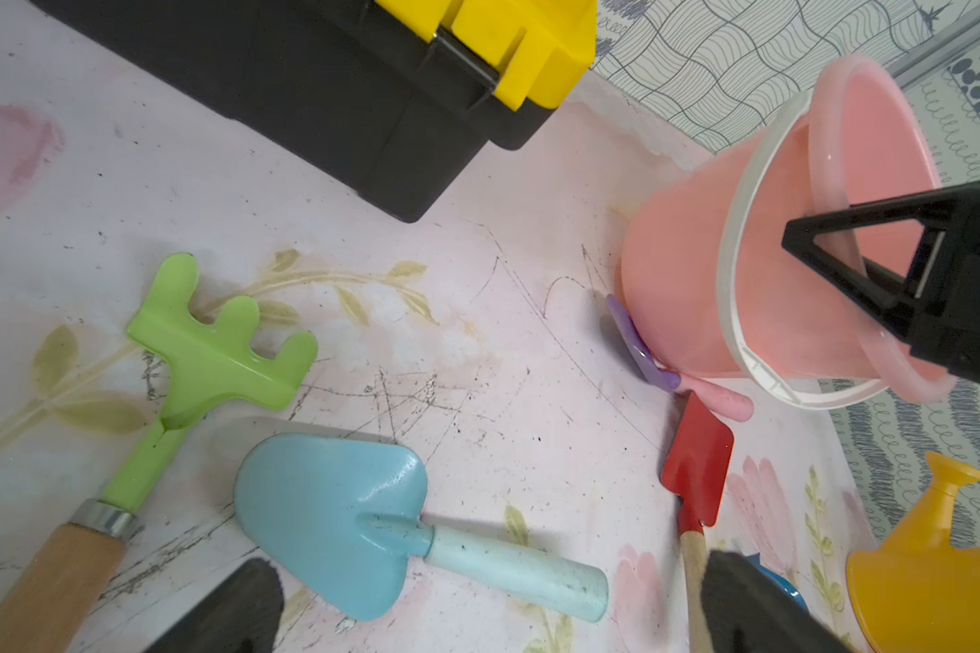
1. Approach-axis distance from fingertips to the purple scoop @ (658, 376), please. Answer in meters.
Around 0.252 meters to go.
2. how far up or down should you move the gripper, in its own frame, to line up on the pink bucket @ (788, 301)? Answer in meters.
The gripper's vertical error to the pink bucket @ (788, 301), expressed in its own frame, is 0.024 meters down.
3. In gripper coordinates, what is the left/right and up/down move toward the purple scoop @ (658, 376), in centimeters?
Move the gripper 13.8 centimeters right and 11.5 centimeters down.
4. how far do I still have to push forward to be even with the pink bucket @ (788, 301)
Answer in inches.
About 7.5 inches.
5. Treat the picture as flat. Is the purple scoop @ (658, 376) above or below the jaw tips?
In the picture, the purple scoop @ (658, 376) is above the jaw tips.
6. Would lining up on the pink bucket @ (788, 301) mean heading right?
Yes
